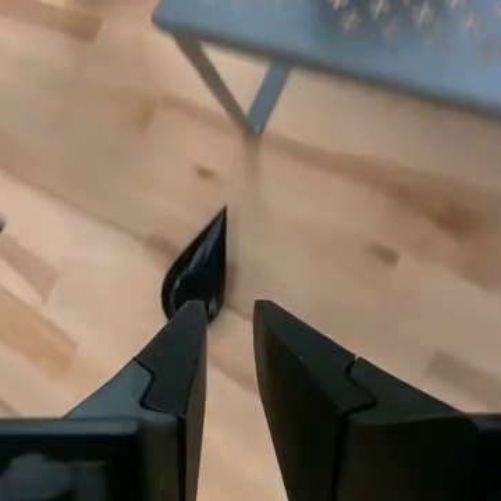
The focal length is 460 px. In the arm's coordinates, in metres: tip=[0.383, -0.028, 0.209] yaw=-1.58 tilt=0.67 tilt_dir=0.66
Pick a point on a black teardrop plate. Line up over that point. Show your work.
Black teardrop plate: pixel (195, 276)
Where the gripper would land: (355, 318)
Error right in the image ≈ -0.108 m
Error up in the image ≈ 0.031 m
Image right, in the arm's axes = (cos(yaw), sin(yaw)) = (cos(-1.58), sin(-1.58)) = (-0.009, -1.000)
Image up, in the arm's axes = (-sin(yaw), cos(yaw)) = (1.000, -0.009)
Move = error right × image right + error up × image up = -0.108 × (-0.009, -1.000) + 0.031 × (1.000, -0.009) = (0.032, 0.108) m
New position = tip + move = (0.383, -0.028) + (0.032, 0.108) = (0.415, 0.080) m
Distance to move = √(0.032² + 0.108²) = 0.113 m
Lined up already (within 0.02 m)? 0.113 ≥ 0.02, so no
